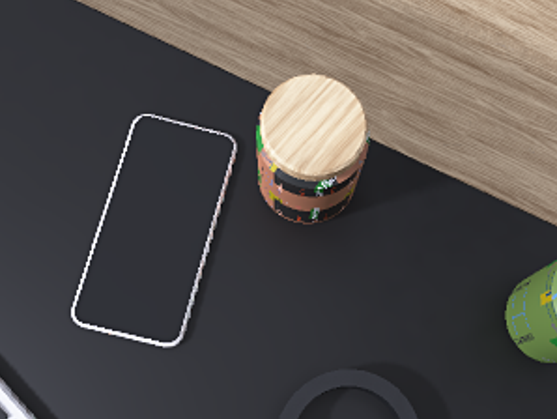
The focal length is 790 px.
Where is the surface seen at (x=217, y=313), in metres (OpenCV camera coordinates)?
(-0.042, 0.073, 0.562)

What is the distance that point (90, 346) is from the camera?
1.820ft

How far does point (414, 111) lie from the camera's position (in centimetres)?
126.2

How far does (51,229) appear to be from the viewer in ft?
1.894

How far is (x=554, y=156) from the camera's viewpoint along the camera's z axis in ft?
4.080

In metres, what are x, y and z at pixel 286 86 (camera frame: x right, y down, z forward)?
(0.006, -0.075, 0.490)

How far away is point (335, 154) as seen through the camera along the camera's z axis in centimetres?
47.9

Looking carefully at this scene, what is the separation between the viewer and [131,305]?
0.554 meters

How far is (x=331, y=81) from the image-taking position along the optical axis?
0.492 metres

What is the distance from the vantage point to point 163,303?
555 millimetres
